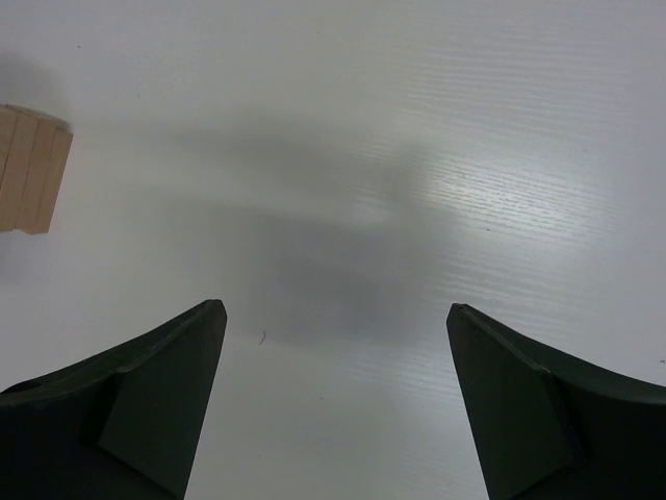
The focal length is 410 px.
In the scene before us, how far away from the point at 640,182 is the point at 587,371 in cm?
19.8

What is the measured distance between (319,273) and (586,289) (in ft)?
0.531

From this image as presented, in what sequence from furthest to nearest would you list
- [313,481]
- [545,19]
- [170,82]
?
[313,481], [170,82], [545,19]

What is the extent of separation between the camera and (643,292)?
0.238 metres

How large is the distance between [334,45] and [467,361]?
20.0cm

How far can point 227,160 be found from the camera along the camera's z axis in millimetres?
263

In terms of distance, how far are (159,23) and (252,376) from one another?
0.782 feet

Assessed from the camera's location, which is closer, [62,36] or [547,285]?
[547,285]

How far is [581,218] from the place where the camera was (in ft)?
0.775

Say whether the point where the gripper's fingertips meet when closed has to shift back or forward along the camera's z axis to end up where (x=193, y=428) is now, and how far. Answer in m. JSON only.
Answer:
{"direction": "back", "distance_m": 0.030}

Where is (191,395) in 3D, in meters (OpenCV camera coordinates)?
(-0.043, 0.041, 0.118)

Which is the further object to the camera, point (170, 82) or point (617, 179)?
point (170, 82)

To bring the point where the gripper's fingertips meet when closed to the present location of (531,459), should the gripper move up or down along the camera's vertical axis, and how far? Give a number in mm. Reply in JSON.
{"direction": "down", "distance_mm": 22}

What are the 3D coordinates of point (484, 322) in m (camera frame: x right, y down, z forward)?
(0.042, 0.020, 0.119)

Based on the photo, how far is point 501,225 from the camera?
24.4 centimetres

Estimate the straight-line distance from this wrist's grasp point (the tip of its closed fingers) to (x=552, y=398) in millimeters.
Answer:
84

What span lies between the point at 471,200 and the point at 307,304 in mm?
122

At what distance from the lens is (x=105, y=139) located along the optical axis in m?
0.273

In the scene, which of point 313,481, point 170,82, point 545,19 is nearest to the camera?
point 545,19

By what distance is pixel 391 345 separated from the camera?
26.6 centimetres

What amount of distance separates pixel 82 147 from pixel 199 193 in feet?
0.294

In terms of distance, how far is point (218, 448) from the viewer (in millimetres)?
300

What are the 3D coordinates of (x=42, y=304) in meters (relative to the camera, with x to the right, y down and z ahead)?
(-0.223, 0.037, 0.302)

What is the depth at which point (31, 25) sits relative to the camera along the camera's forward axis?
10.54 inches

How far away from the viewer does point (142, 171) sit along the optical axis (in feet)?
0.896

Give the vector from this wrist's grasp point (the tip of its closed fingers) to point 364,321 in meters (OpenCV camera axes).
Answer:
(0.018, 0.021, 0.118)

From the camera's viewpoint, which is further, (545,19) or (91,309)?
(91,309)
